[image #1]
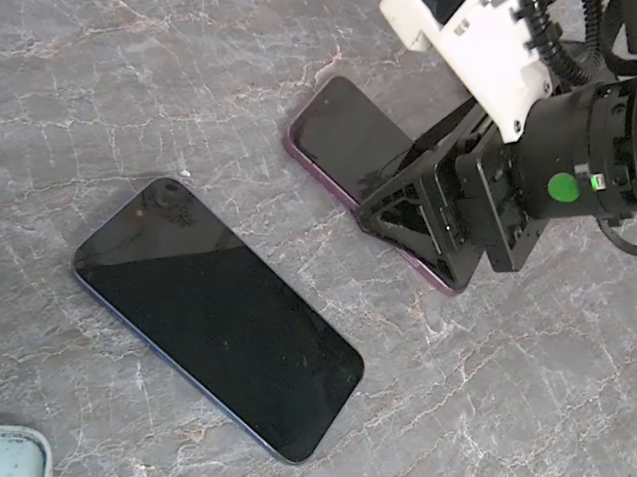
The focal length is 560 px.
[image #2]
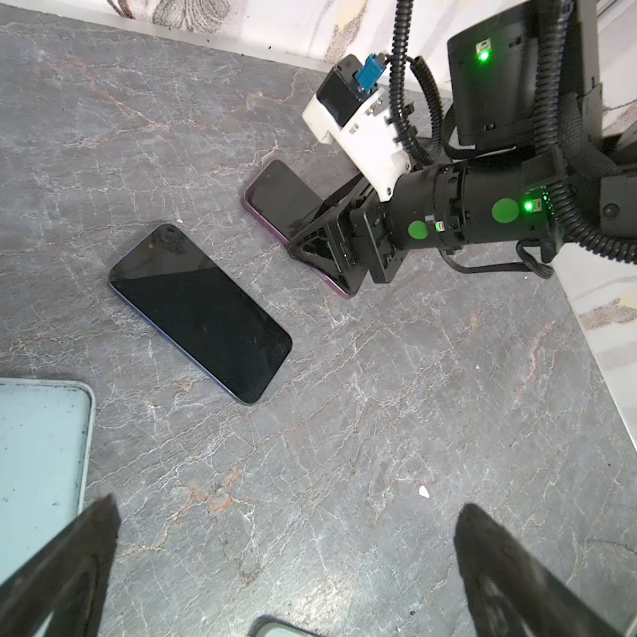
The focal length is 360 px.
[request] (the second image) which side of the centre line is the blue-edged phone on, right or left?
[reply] Left
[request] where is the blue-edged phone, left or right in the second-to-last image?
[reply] Left
